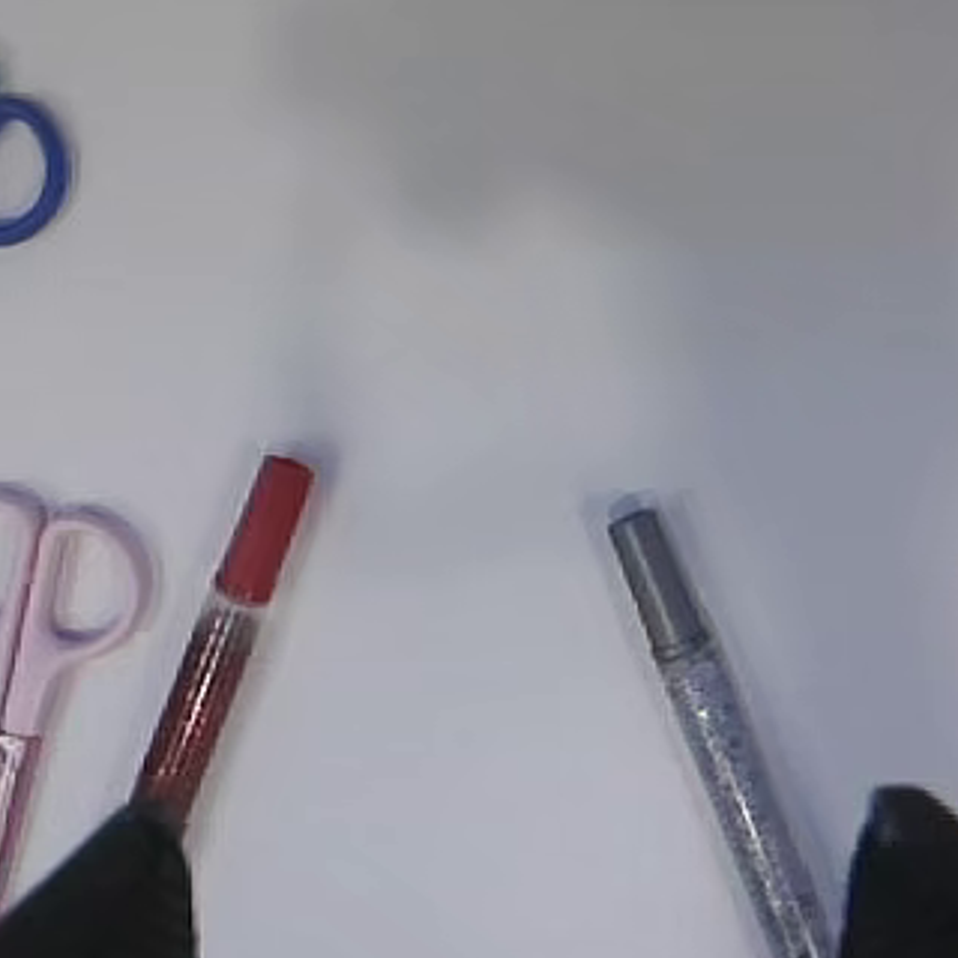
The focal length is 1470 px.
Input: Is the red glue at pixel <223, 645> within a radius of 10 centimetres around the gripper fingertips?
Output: nope
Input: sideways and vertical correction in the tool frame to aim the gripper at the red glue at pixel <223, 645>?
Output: left: 6.2 centimetres and down: 8.9 centimetres
